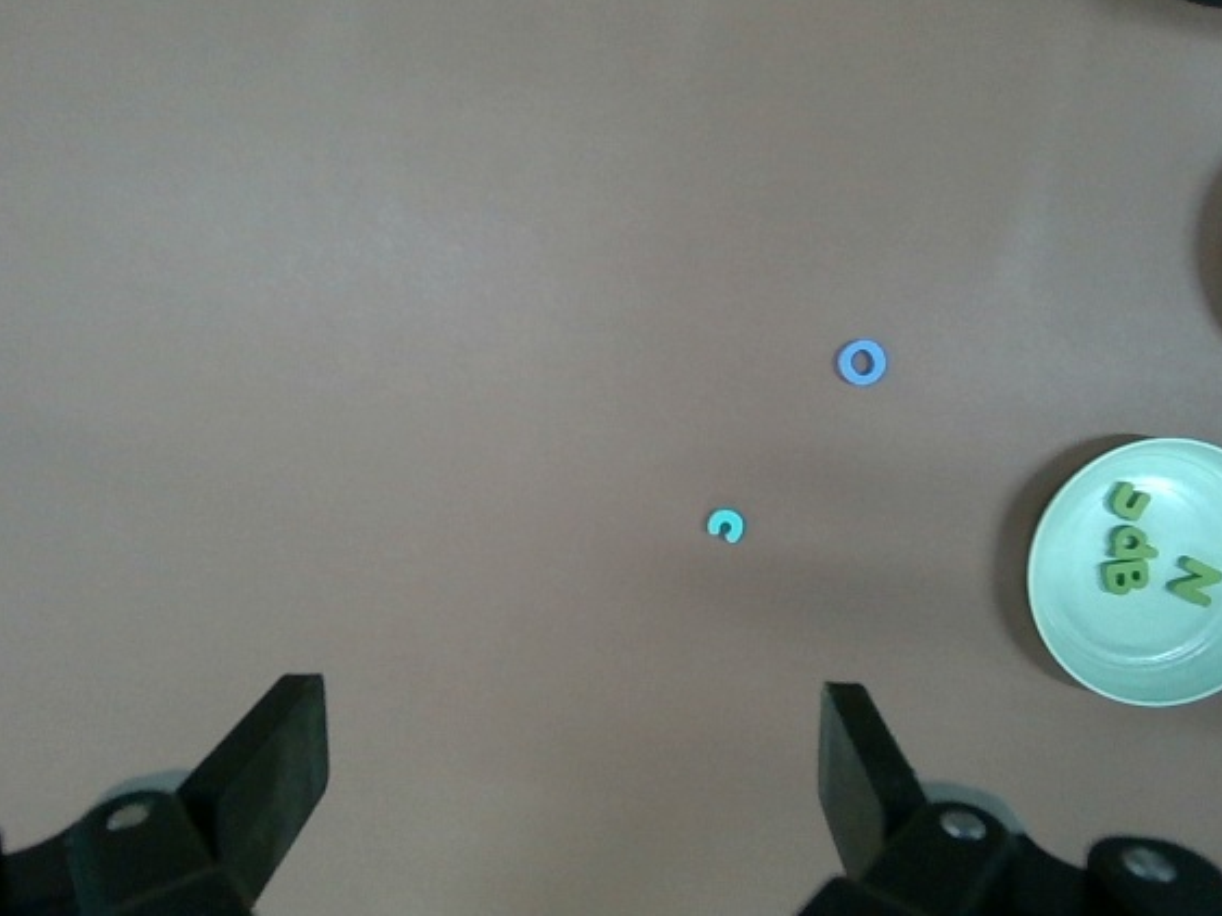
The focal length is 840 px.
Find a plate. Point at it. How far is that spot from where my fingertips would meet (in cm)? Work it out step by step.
Where the fingertips would meet: pixel (574, 722), depth ~ 16.4 cm
Plate: pixel (1134, 611), depth ~ 62.3 cm
Ahead = object depth - fingertip depth = 62.3 - 16.4 = 45.9 cm
Right of the fingertips ~ 38.9 cm
Down from the fingertips ~ 9.2 cm
Straight-line distance = sqrt(ahead**2 + right**2 + down**2) = sqrt(45.9**2 + 38.9**2 + 9.2**2) = 60.9 cm
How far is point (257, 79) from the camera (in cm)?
59.5
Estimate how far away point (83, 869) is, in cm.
9.5
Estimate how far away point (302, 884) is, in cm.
63.1
